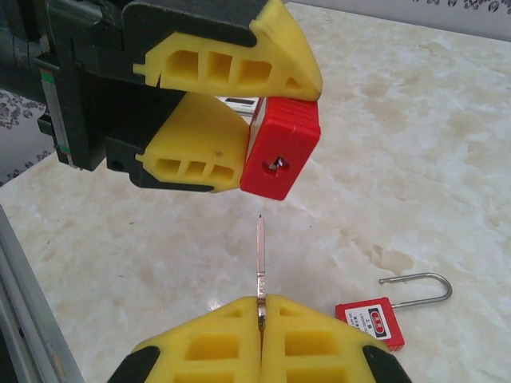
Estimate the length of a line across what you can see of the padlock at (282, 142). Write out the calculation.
Real size ≈ 4.1 cm
Endpoints: (272, 199), (291, 98)
Size in pixels = √((291 - 272)² + (199 - 98)²) = 103 px
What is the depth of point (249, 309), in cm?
8.1
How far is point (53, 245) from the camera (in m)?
0.398
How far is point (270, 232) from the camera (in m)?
0.349
